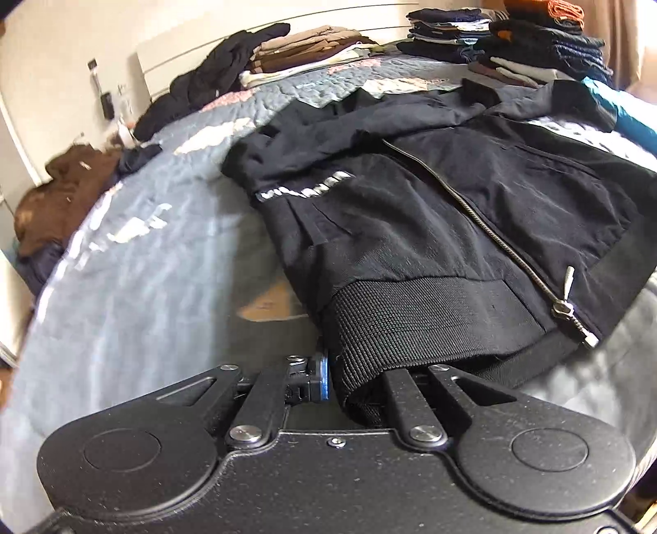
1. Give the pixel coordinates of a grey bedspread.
[122, 287]
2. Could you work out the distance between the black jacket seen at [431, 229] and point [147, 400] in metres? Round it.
0.21 m
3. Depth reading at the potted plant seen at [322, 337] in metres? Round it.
not found
